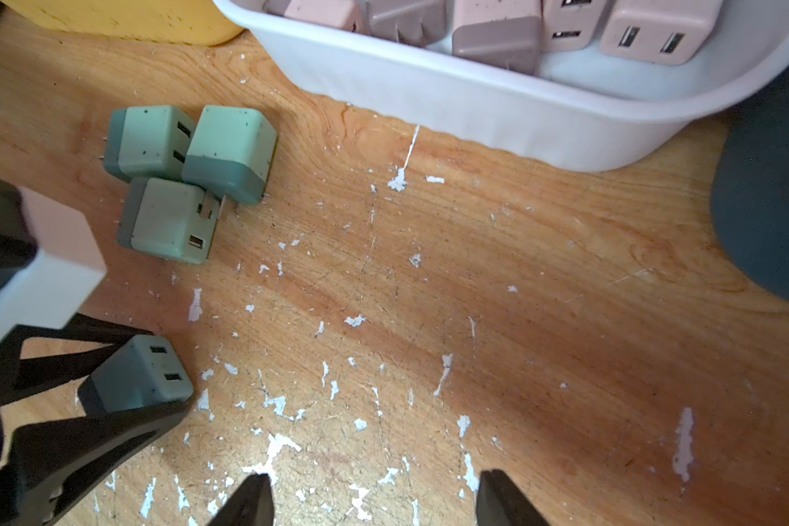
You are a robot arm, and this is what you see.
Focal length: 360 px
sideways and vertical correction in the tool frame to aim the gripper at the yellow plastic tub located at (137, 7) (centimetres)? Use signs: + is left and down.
[+14.5, -13.2]
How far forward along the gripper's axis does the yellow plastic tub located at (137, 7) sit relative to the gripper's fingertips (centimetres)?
20.1
